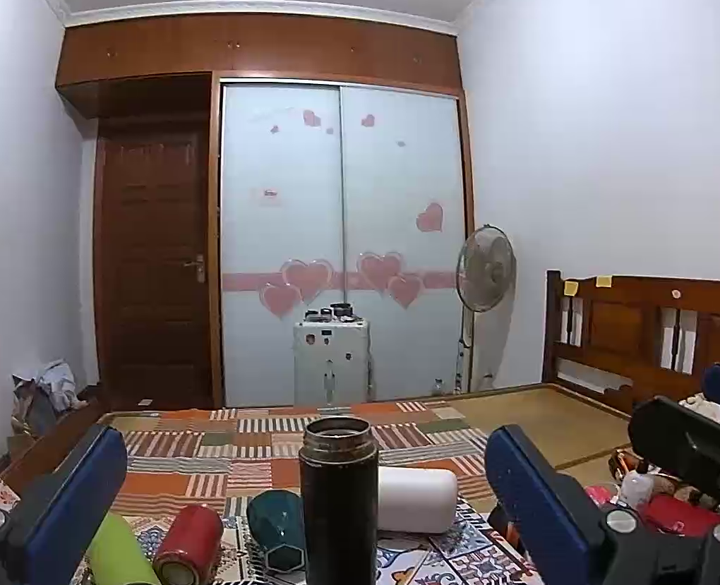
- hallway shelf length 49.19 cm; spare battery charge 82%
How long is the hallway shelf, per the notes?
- 49.19 cm
- How far is the white cup at (416, 499) from where the picture was taken in cm? Tell me briefly.
- It's 47 centimetres away.
- What's the z-distance of the tall black cup at (339, 521) from the camera in cm? Tell me briefly.
- That's 30 centimetres.
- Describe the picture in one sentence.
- Several bottles or cups in different colours sit on patterned cloth between two blue-padded gripper jaws, with a bed headboard, a standing fan and a heart-decorated sliding wardrobe behind.
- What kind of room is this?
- a bedroom
